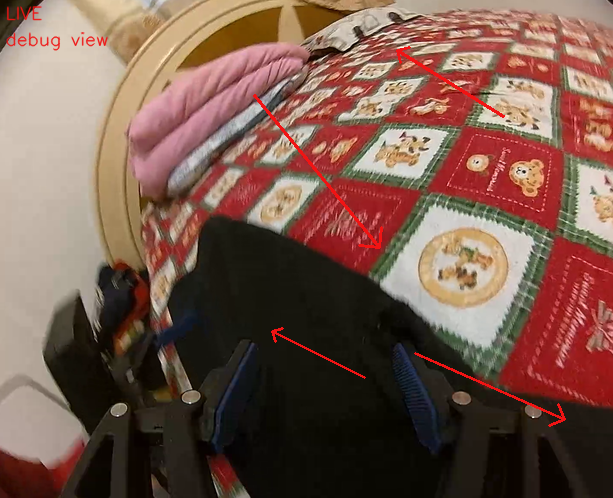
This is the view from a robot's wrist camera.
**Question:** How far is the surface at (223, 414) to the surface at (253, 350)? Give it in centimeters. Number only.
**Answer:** 3.4

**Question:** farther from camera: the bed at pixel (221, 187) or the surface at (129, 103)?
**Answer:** surface at (129, 103)

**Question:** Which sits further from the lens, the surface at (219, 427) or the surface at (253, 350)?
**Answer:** surface at (253, 350)

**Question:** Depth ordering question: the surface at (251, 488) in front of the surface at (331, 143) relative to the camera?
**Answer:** yes

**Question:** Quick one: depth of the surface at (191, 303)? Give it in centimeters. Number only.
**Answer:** 24.7

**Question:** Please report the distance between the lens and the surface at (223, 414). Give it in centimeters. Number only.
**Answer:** 6.4

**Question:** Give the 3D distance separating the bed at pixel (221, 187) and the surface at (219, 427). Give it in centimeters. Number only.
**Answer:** 41.8

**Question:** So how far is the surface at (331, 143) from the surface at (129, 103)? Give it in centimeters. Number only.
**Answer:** 87.0

